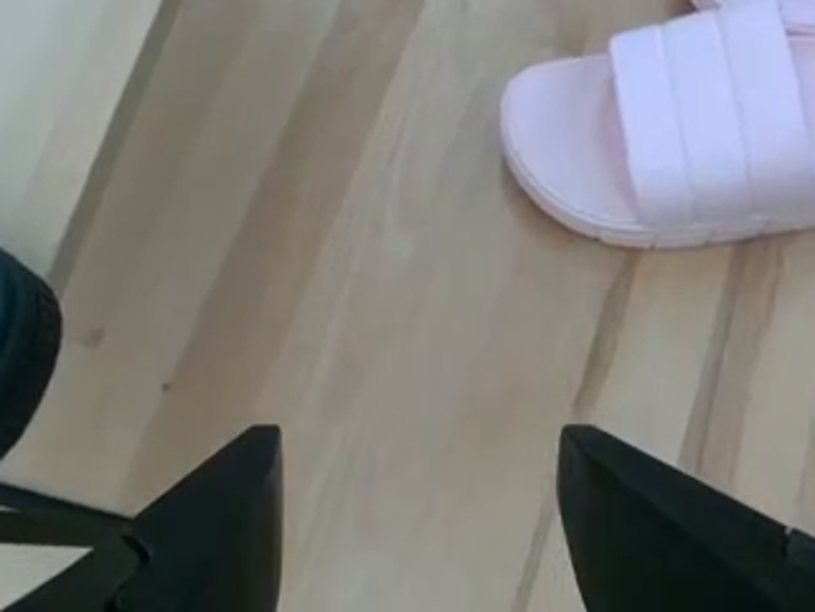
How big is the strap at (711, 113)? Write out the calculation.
Actual size ≈ 9.1 cm
Opposite edges: (694, 16), (731, 221)
Size in pixels = sqrt((731 - 694)^2 + (221 - 16)^2) = 208 px
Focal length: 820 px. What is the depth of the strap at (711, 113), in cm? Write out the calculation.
Depth = focal length * actual size / size in pixels = 820 * 9.1 / 208 = 35.9 cm
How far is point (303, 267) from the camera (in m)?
0.42
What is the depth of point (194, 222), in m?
0.45
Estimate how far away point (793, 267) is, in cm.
37.9
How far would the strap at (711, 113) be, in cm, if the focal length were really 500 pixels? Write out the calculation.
Depth = focal length * actual size / size in pixels = 500 * 9.1 / 208 = 21.9 cm
